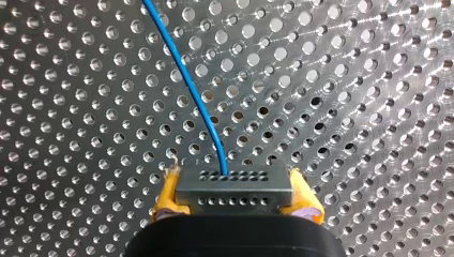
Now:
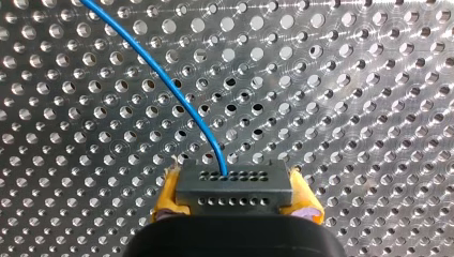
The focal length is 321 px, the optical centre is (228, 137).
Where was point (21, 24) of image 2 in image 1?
[169, 69]
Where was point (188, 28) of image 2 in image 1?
[328, 46]
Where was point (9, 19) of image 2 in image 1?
[157, 67]
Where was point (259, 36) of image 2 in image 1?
[401, 42]
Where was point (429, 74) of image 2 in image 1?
out of view
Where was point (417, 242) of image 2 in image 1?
out of view
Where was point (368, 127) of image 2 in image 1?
out of view
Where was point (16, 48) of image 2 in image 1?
[164, 93]
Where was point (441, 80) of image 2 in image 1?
out of view
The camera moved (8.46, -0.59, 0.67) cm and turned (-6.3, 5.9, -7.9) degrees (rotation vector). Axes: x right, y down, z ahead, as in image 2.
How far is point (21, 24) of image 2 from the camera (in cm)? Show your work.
Match in image 1: (169, 69)
Lens distortion: small
Without the rotation = (169, 69) rotated by (6.3, -5.9, 7.9) degrees = (145, 19)
Shift in x = 145 - 21 = 124 px
Pixels from centre = 145 - 228 = -83 px
Depth = (focal length * move right - pixels from centre * move ahead) / shift = (321 * 8.46 - (-83) * 0.67) / 124 = (2715.66 - (-55.61)) / 124 = 2771.27 / 124 = 22.3 cm
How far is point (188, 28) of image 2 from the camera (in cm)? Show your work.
Match in image 1: (328, 46)
Lens distortion: small
Without the rotation = (328, 46) rotated by (6.3, -5.9, 7.9) degrees = (310, 23)
Shift in x = 310 - 188 = 122 px
Pixels from centre = 310 - 228 = 82 px
Depth = (focal length * move right - pixels from centre * move ahead) / shift = (321 * 8.46 - 82 * 0.67) / 122 = (2715.66 - 54.94) / 122 = 2660.72 / 122 = 21.8 cm
